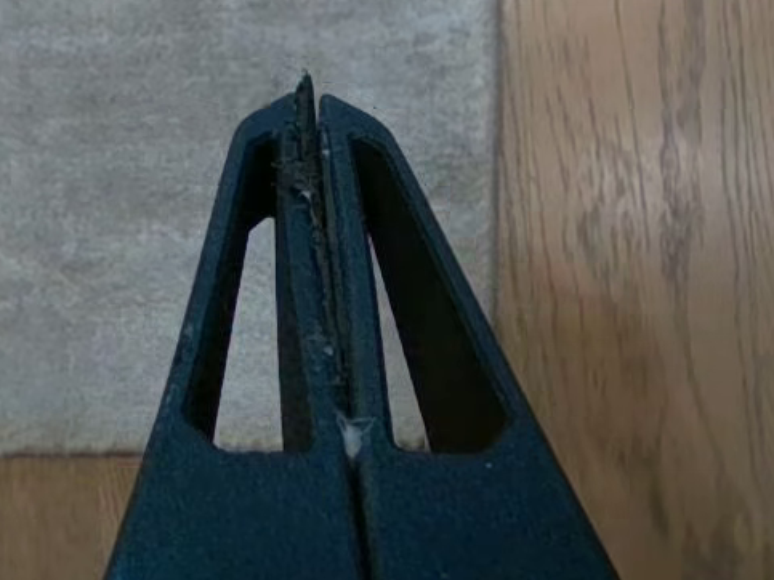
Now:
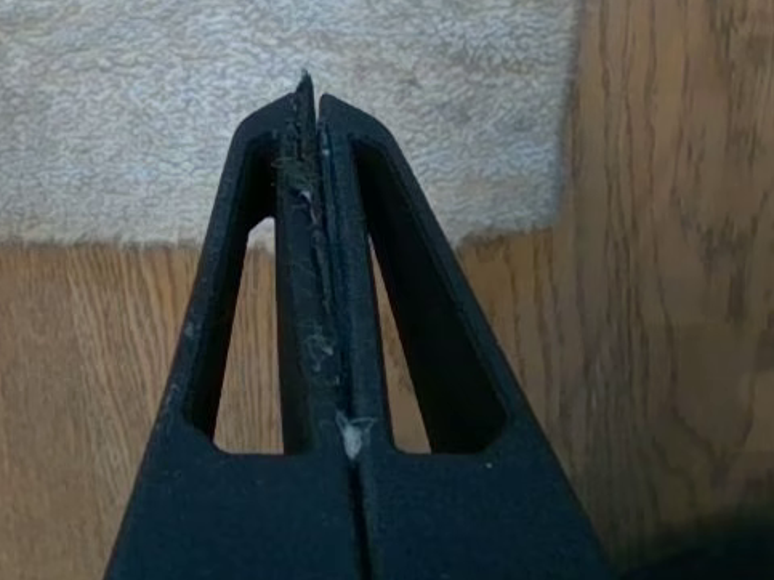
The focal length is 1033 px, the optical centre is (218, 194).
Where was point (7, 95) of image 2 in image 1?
[63, 324]
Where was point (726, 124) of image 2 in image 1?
[619, 355]
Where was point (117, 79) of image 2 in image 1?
[148, 311]
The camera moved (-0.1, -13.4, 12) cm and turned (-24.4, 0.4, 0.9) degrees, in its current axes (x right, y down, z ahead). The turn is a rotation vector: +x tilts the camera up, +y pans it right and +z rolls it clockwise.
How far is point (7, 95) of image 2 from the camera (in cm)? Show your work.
Match in image 1: (63, 324)
Lens distortion: small
With the camera's turn undone = (63, 324) rotated by (24.4, -0.4, -0.9) degrees = (48, -124)
Parallax in y = -124 - 95 = -219 px
Pixels from centre = -124 - 194 = -318 px
Depth = (focal length * move down - pixels from centre * move ahead) / parallax = (1033 * (-13.4) - (-318) * 12) / (-219) = (-13842.2 - (-3816)) / (-219) = -10026.2 / (-219) = 45.8 cm
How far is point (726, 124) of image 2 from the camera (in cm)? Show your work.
Match in image 1: (619, 355)
Lens distortion: small
With the camera's turn undone = (619, 355) rotated by (24.4, -0.4, -0.9) degrees = (620, -100)
Parallax in y = -100 - 124 = -224 px
Pixels from centre = -100 - 194 = -294 px
Depth = (focal length * move down - pixels from centre * move ahead) / parallax = (1033 * (-13.4) - (-294) * 12) / (-224) = (-13842.2 - (-3528)) / (-224) = -10314.2 / (-224) = 46.0 cm
